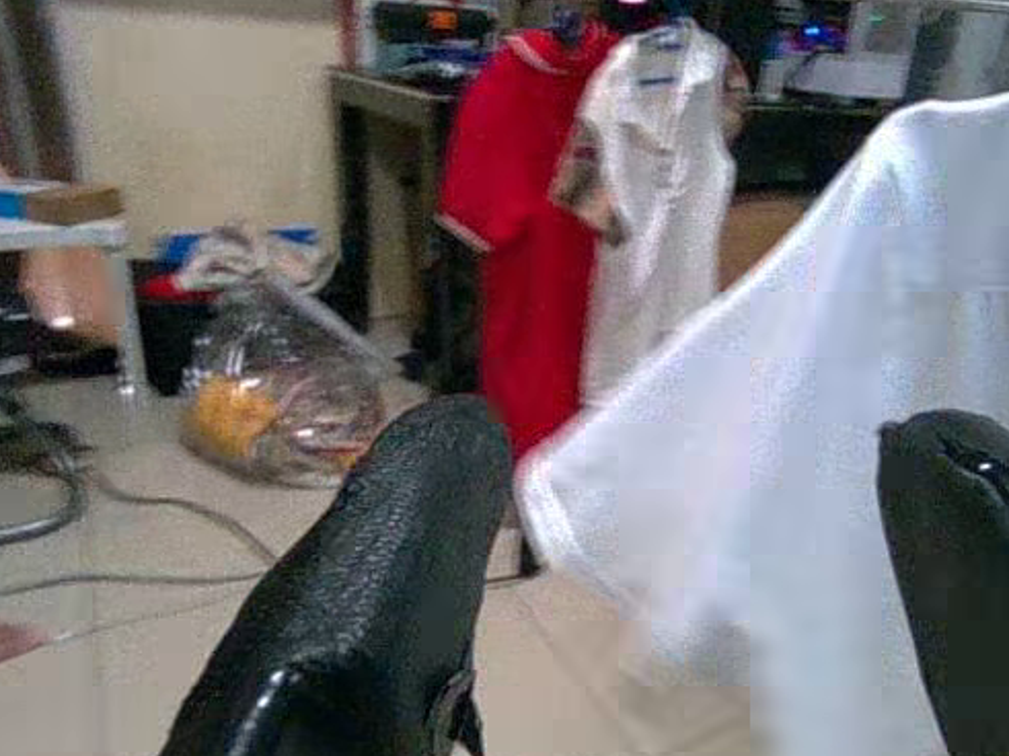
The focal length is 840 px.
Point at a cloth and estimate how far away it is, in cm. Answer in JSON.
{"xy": [529, 237], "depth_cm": 114.9}
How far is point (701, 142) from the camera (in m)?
1.251
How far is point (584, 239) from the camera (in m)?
1.183
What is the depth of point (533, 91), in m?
1.111
